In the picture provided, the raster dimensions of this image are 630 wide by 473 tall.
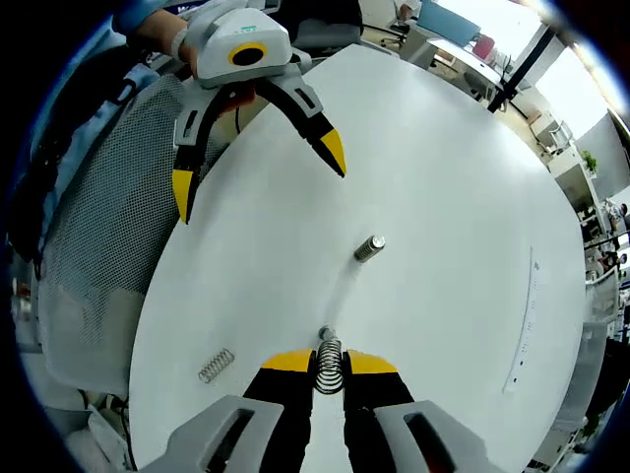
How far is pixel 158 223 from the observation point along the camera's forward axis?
0.750 ft

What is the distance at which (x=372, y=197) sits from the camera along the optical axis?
251 millimetres

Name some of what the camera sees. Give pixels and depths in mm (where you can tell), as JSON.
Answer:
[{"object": "loose spring", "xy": [215, 366], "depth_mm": 179}, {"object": "white power strip", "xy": [529, 317]}]

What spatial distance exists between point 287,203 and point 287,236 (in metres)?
0.040

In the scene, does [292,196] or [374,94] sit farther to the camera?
[374,94]

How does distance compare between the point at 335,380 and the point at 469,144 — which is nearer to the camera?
the point at 335,380

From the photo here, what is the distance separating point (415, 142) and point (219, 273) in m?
0.346

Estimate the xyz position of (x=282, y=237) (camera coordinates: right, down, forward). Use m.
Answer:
(-0.046, -0.014, 0.227)

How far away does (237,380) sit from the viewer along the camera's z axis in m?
0.184

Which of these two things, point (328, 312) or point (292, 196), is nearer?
point (328, 312)

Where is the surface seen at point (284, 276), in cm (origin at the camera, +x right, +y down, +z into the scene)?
(-4.1, 2.7, 21.7)

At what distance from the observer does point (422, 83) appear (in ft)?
1.187

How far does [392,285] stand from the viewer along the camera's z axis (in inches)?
8.89

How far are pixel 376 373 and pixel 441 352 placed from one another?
0.644 ft

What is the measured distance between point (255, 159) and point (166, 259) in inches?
6.87

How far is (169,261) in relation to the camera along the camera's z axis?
0.206 metres

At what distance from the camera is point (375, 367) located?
84mm

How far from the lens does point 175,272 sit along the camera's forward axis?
0.205m
